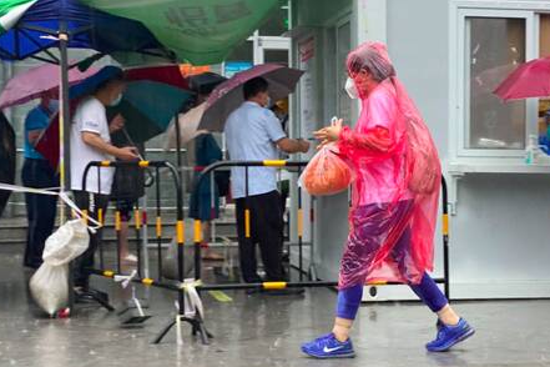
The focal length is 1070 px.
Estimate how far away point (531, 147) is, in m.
8.609
